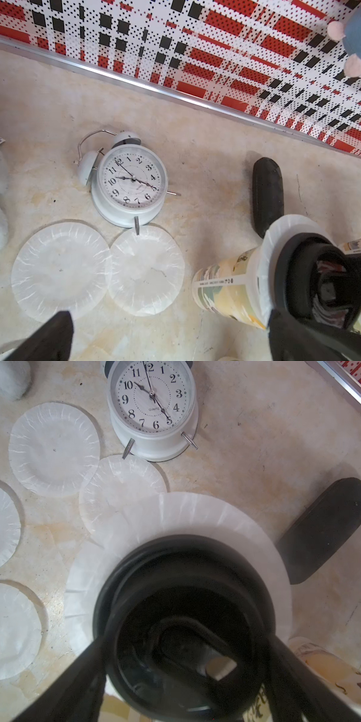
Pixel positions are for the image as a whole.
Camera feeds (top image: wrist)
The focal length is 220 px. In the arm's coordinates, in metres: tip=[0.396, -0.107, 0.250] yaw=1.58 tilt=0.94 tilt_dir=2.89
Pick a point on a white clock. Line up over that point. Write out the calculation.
White clock: at (130, 182)
Going straight down, the gripper lands at: (111, 309)
Error right in the picture ≈ 0.006 m
Error up in the picture ≈ 0.158 m
Picture right, in the arm's axes = (cos(yaw), sin(yaw)) = (cos(1.58), sin(1.58)) = (-0.009, 1.000)
Picture up, in the arm's axes = (-sin(yaw), cos(yaw)) = (-1.000, -0.009)
Move = error right × picture right + error up × picture up = 0.006 × (-0.009, 1.000) + 0.158 × (-1.000, -0.009) = (-0.158, 0.005) m
New position = tip + move = (0.396, -0.107) + (-0.158, 0.005) = (0.238, -0.102) m
Length of the move = √((-0.158)² + 0.005²) = 0.158 m
Lined up before moving (within 0.02 m)? 0.158 ≥ 0.02, so no
